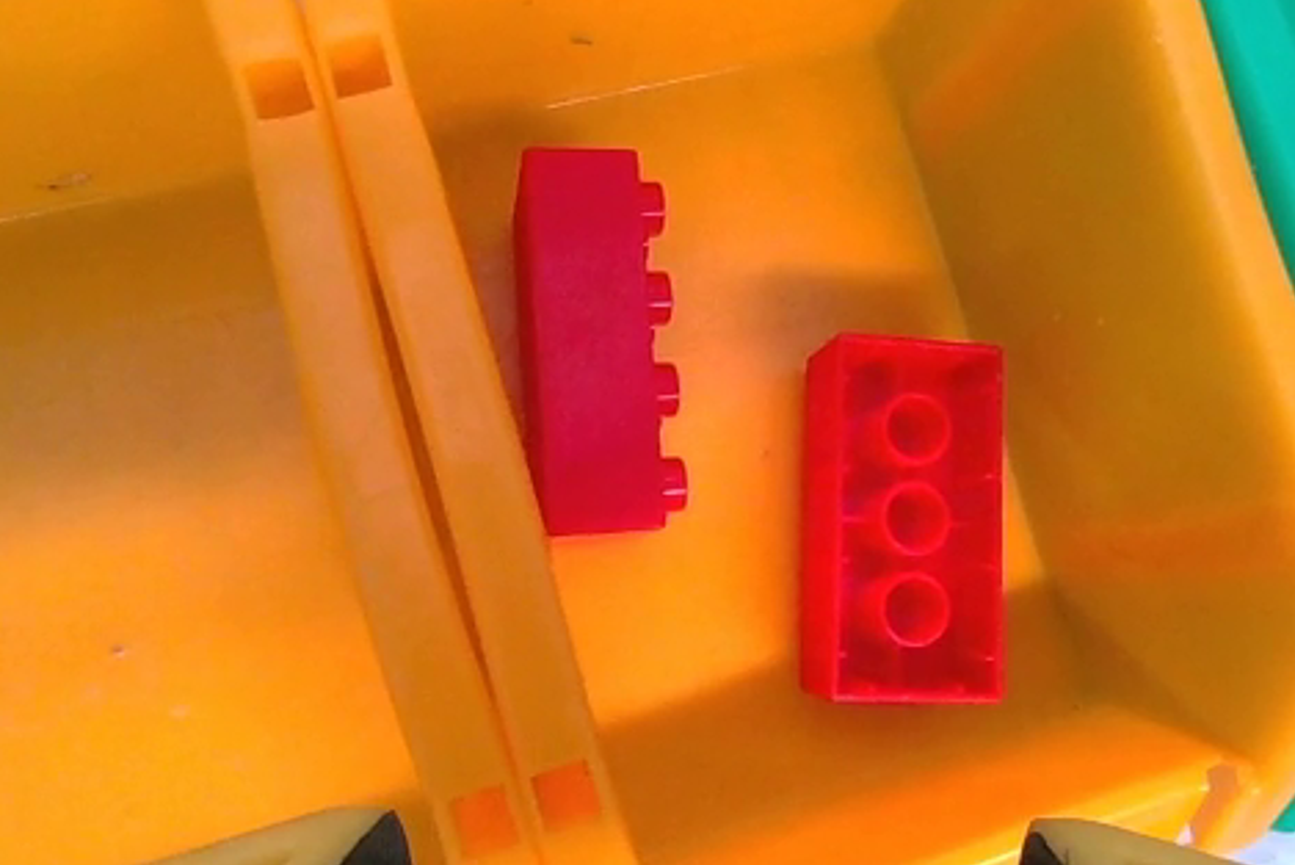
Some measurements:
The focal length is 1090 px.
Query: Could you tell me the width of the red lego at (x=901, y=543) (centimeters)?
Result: 3.6 cm.
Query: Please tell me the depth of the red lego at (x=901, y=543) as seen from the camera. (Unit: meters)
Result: 0.195 m.
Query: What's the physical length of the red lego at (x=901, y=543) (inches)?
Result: 2.5 in.
